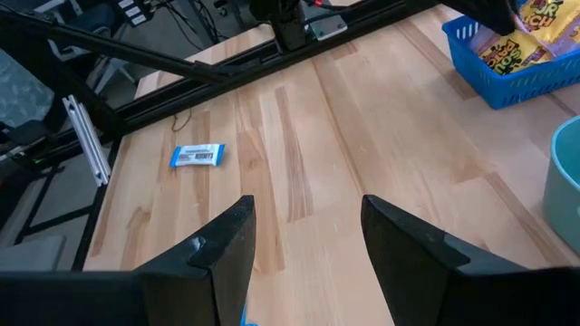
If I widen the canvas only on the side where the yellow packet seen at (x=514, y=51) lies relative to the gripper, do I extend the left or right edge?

right

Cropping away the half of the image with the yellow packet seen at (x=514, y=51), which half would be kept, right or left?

left

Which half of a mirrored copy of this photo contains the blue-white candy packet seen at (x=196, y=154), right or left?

right

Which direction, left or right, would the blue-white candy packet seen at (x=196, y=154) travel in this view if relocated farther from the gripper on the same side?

left

